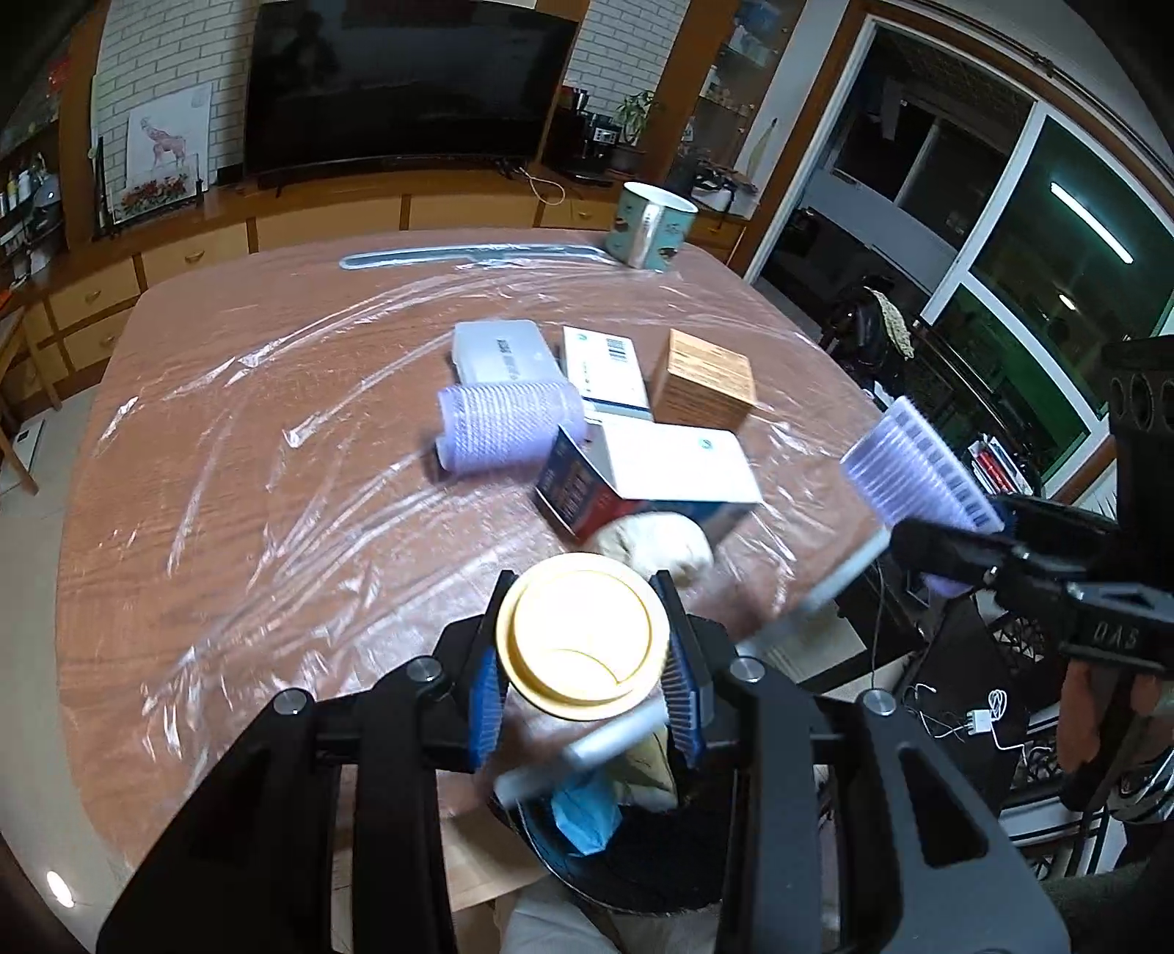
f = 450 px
The estimated distance from the brown cardboard box located at <704, 379> to the plastic-covered wooden bench located at <295, 453> is 0.232 meters.
A grasp on the round yellow plastic lid located at <581, 636> requires a jaw opening of about 0.035 meters.
In this photo, of the round yellow plastic lid located at <581, 636> and the brown cardboard box located at <704, 379>, the one closer to the camera is the round yellow plastic lid.
